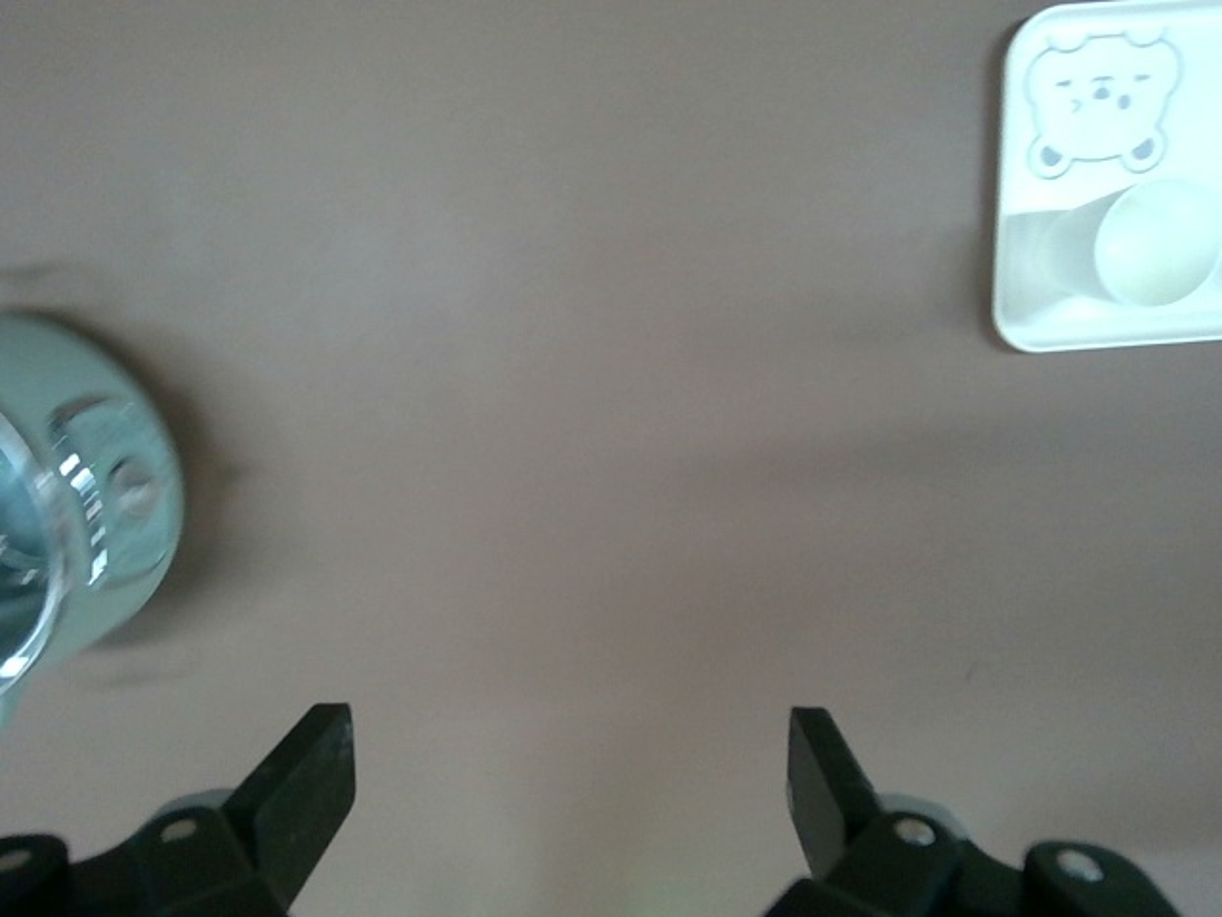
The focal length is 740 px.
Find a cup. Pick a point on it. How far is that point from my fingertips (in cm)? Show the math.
Where the fingertips would meet: at (570, 746), depth ≈ 16.4 cm
Cup: at (1138, 247), depth ≈ 46.2 cm
Ahead = object depth - fingertip depth = 46.2 - 16.4 = 29.8 cm
Right of the fingertips ≈ 33.9 cm
Down from the fingertips ≈ -20.1 cm
Straight-line distance = sqrt(ahead^2 + right^2 + down^2) = sqrt(29.8^2 + 33.9^2 + (-20.1)^2) = 49.4 cm
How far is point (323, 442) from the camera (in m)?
0.547
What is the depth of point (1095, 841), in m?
0.626
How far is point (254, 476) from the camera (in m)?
0.553
